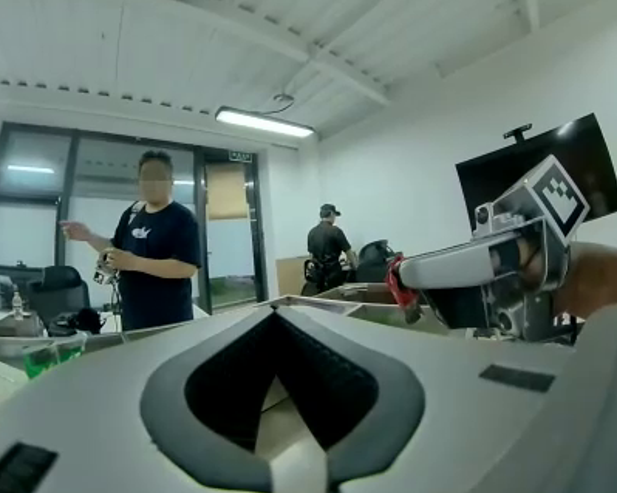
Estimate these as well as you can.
the surface at (175,93) depth (from camera) (feet) = 6.5
the surface at (466,50) z distance from camera (feet) = 5.8
farther from camera (the surface at (313,144) vs the surface at (130,88)) = surface at (313,144)
sensor-to-surface at (330,110) distance (feet) = 9.5
